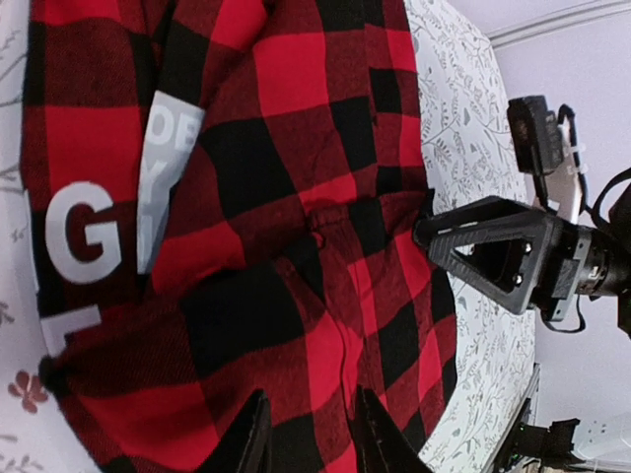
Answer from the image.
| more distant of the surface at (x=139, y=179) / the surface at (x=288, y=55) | The surface at (x=288, y=55). |
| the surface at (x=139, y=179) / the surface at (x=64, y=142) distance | 3.3 centimetres. |
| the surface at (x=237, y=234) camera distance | 13.0 centimetres. |
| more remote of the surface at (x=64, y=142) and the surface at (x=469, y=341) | The surface at (x=469, y=341). |
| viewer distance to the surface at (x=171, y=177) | 12.3 centimetres. |
